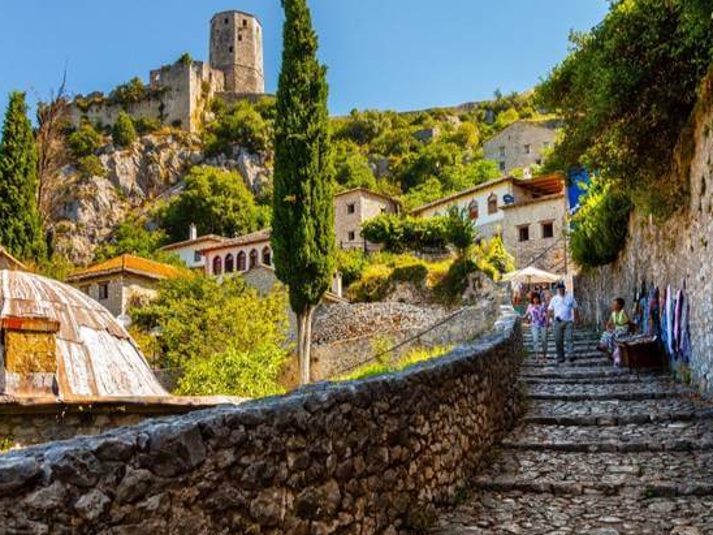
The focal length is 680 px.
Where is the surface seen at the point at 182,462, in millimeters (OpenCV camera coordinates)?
(-771, 869, 3072)

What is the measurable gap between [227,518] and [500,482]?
4170mm

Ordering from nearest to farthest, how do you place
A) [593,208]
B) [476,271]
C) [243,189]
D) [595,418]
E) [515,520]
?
[515,520] < [595,418] < [593,208] < [476,271] < [243,189]

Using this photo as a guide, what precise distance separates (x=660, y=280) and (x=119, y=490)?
11494 millimetres

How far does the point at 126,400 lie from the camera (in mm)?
9026

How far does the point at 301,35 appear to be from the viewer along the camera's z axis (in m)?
24.9

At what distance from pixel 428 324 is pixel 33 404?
85.5 ft

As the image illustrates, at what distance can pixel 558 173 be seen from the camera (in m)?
11.8

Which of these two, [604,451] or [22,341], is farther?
[22,341]

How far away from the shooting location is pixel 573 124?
10787mm

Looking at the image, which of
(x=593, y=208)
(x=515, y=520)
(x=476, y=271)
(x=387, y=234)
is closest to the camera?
(x=515, y=520)

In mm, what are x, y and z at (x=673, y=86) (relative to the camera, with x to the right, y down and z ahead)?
(4050, -2313, 8461)

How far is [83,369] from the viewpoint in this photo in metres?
10.4

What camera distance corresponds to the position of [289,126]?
952 inches

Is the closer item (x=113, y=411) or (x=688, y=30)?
(x=688, y=30)

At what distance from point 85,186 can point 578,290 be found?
188 ft

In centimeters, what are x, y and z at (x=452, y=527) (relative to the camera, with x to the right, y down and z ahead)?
(80, 217, 564)

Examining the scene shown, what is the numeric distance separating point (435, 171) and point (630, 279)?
62.6 meters

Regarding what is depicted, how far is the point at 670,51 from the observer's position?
295 inches

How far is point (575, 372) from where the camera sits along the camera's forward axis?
41.2 feet

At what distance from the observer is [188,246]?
6065cm

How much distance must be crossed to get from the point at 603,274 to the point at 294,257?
35.2ft
